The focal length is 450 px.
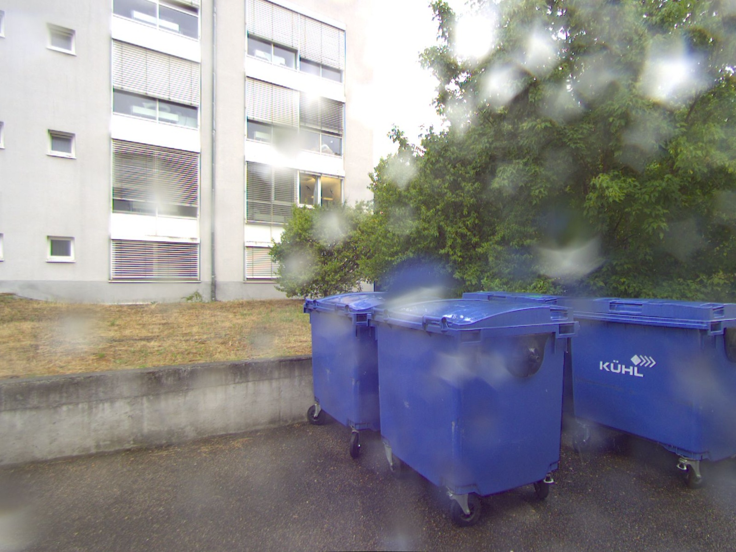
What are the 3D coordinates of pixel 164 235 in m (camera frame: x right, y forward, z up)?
(-6.85, 15.48, 1.33)

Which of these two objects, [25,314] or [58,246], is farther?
[58,246]

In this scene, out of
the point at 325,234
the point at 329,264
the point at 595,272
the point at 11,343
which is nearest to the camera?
the point at 11,343

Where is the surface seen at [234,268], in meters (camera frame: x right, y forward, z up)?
(-4.96, 16.97, 0.26)

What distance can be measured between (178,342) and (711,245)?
8.92 m

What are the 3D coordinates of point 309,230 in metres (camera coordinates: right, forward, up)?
(-1.80, 14.07, 1.35)

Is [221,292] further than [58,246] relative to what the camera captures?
Yes

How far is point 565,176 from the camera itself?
7355mm

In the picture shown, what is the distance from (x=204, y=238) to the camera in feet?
53.7

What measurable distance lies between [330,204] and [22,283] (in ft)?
30.2

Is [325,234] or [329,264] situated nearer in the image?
[329,264]

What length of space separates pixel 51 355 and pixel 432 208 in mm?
6694

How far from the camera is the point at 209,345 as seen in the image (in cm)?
576

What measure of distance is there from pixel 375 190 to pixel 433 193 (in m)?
1.24

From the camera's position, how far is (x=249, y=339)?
608 cm

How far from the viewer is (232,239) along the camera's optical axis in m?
16.9

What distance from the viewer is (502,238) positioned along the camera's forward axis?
8119 mm

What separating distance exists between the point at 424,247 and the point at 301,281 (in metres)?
6.45

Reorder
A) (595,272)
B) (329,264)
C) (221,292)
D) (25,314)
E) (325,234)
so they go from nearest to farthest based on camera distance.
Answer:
(595,272) → (25,314) → (329,264) → (325,234) → (221,292)

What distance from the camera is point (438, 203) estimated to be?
8.31m

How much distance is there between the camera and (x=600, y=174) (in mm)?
6519

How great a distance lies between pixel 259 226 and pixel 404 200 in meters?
9.59

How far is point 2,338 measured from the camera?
618cm
